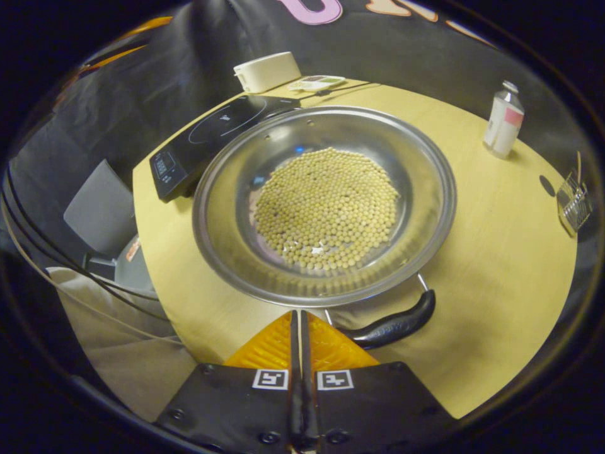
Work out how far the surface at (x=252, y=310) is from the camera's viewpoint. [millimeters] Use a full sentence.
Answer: The surface at (x=252, y=310) appears at a camera distance of 201 millimeters.
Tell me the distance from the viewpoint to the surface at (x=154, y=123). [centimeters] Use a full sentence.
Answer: Relative to the camera, the surface at (x=154, y=123) sits at a depth of 59 centimeters.
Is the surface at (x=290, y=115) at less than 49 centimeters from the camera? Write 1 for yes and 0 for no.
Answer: 1
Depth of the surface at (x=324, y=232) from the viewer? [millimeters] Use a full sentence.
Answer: Relative to the camera, the surface at (x=324, y=232) sits at a depth of 215 millimeters.
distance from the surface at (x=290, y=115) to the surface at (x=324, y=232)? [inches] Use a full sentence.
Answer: The straight-line distance between the surface at (x=290, y=115) and the surface at (x=324, y=232) is 7 inches.
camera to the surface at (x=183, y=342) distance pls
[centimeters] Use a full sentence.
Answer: The estimated depth of the surface at (x=183, y=342) from the camera is 19 centimeters.
